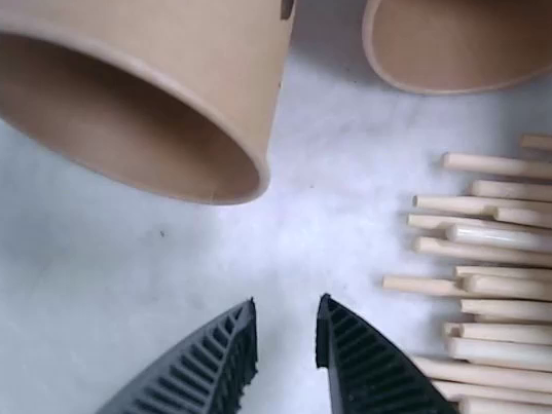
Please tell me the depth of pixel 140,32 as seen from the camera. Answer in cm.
7.6 cm.

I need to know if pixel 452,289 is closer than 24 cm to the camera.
Yep.

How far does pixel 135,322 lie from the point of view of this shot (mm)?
144 mm.

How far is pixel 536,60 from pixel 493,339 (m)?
0.084 m.

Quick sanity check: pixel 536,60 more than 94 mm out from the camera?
Yep.

